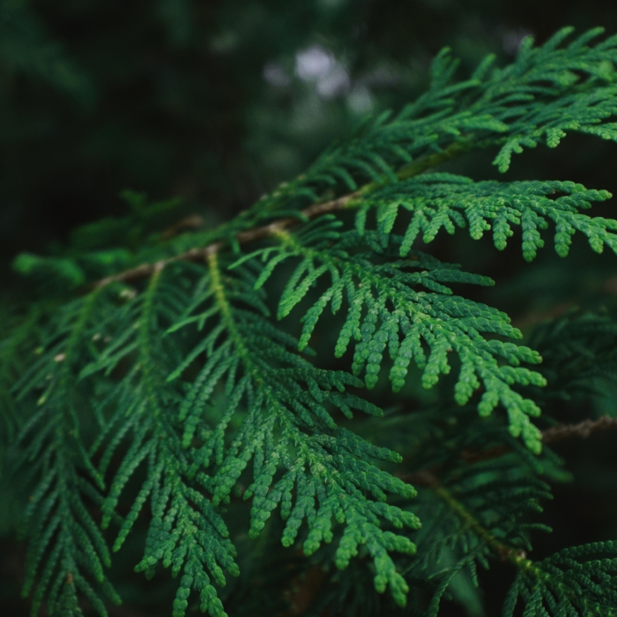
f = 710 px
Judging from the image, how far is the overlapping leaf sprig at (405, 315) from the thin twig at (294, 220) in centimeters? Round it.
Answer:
~7 cm
